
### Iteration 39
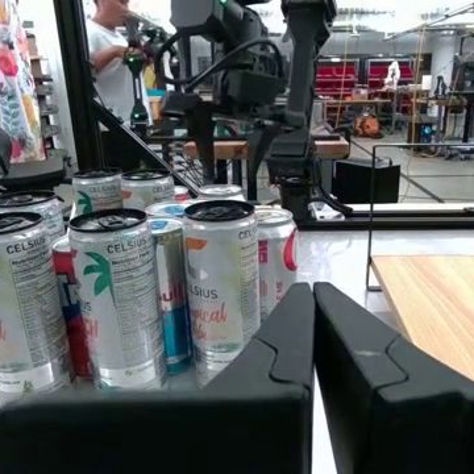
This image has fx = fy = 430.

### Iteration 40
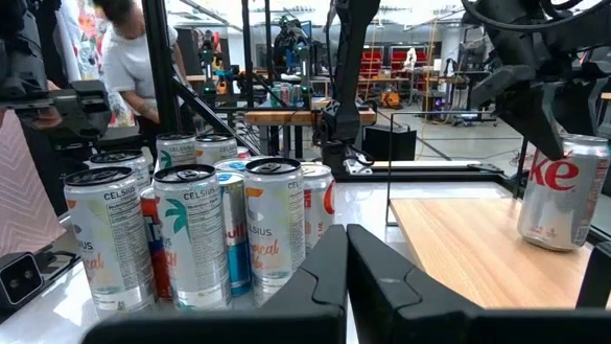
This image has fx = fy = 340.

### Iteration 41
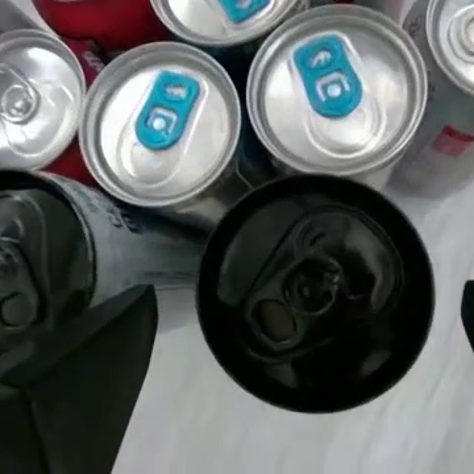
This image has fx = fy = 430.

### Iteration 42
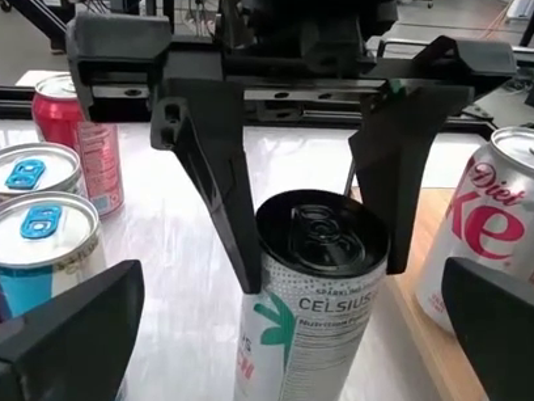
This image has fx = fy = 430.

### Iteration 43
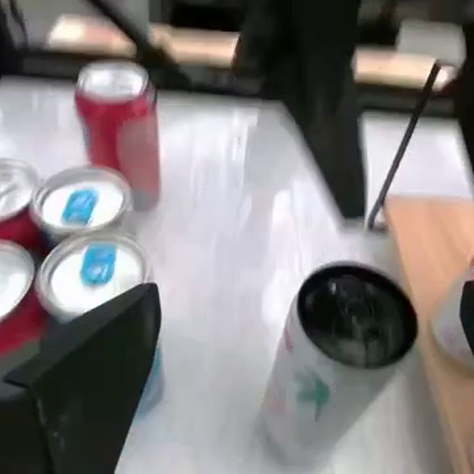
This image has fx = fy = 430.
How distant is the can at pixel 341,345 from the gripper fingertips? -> about 7.3 cm
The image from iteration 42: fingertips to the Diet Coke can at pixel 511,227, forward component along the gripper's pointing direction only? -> about 10.3 cm
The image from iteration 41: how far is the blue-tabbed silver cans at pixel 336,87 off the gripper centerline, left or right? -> right: 1.0 cm
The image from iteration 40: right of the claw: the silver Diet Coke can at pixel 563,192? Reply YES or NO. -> YES
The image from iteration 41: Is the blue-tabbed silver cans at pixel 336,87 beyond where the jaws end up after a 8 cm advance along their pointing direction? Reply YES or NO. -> NO
